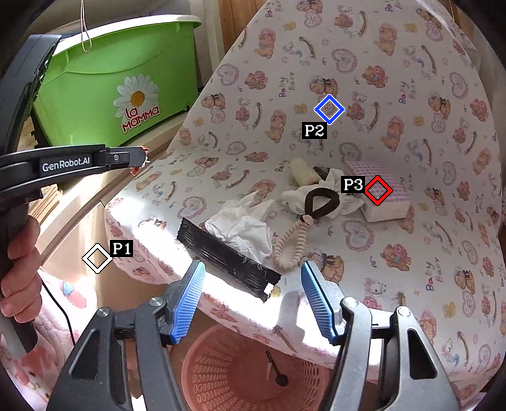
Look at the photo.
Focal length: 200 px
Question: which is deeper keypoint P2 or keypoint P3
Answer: keypoint P2

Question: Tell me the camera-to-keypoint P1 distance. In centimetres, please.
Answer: 29.1

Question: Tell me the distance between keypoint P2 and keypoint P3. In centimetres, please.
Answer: 13.1

